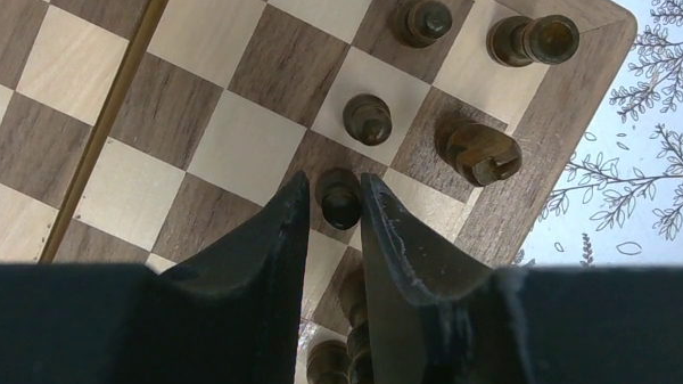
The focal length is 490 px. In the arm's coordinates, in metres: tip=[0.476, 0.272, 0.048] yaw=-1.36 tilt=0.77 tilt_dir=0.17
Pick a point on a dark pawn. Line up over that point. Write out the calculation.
Dark pawn: pixel (368, 125)
Going straight down, the gripper lands at: (334, 176)
Gap right in the picture ≈ 0.009 m
Gap up in the picture ≈ 0.018 m
Picture right, in the arm's axes = (cos(yaw), sin(yaw)) = (cos(-1.36), sin(-1.36)) = (0.209, -0.978)
Picture up, in the arm's axes = (-sin(yaw), cos(yaw)) = (0.978, 0.209)
Move = gap right × picture right + gap up × picture up = 0.009 × (0.209, -0.978) + 0.018 × (0.978, 0.209) = (0.019, -0.005) m
New position = tip + move = (0.476, 0.272) + (0.019, -0.005) = (0.495, 0.267) m
Length of the move = √(0.019² + (-0.005)²) = 0.01965 m
Lined up before moving (within 0.02 m)? 0.01965 < 0.02, so yes
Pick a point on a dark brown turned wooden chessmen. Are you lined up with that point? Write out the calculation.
Dark brown turned wooden chessmen: pixel (526, 40)
Going straight down, the gripper lands at: (334, 176)
Gap right in the picture ≈ 0.052 m
Gap up in the picture ≈ 0.041 m
Picture right, in the arm's axes = (cos(yaw), sin(yaw)) = (cos(-1.36), sin(-1.36)) = (0.209, -0.978)
Picture up, in the arm's axes = (-sin(yaw), cos(yaw)) = (0.978, 0.209)
Move = gap right × picture right + gap up × picture up = 0.052 × (0.209, -0.978) + 0.041 × (0.978, 0.209) = (0.051, -0.042) m
New position = tip + move = (0.476, 0.272) + (0.051, -0.042) = (0.527, 0.230) m
Length of the move = √(0.051² + (-0.042)²) = 0.066 m
Lined up (within 0.02 m)? 0.066 ≥ 0.02, so no
